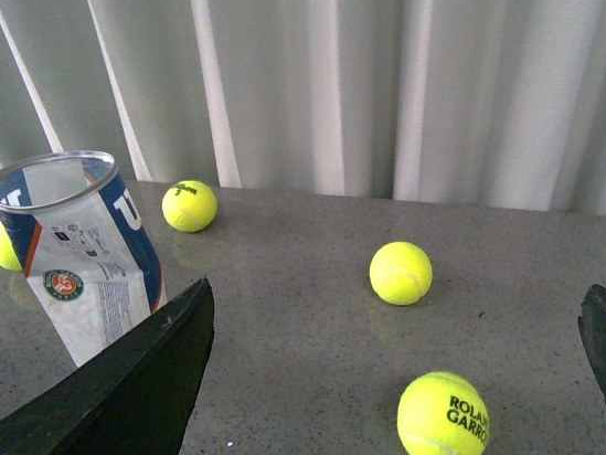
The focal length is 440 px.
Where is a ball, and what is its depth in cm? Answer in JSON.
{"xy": [442, 413], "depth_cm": 30.3}
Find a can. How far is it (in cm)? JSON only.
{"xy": [83, 250], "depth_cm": 27.3}
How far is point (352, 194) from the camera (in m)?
0.69
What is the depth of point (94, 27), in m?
0.60
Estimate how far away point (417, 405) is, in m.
0.31
